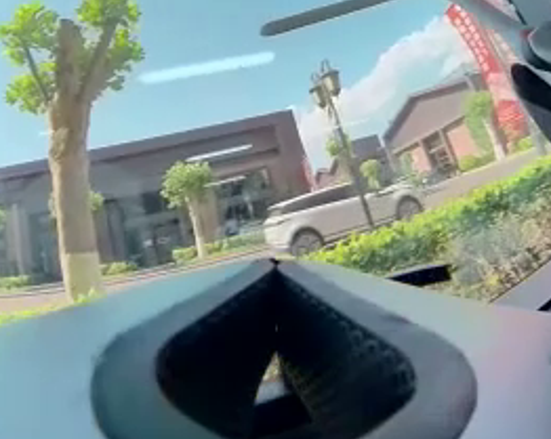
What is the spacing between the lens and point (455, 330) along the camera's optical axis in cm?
7.1

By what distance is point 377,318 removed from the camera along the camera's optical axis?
0.262 ft

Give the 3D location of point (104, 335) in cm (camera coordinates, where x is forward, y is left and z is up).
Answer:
(7.3, 3.9, -2.9)

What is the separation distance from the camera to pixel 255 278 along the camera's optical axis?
103 millimetres

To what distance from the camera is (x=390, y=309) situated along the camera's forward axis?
0.269ft

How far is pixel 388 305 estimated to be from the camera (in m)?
0.084

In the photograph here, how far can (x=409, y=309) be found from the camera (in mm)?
81

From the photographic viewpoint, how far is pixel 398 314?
80 mm

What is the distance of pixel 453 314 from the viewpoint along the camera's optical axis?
0.077 m

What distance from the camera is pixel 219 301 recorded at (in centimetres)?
9.0
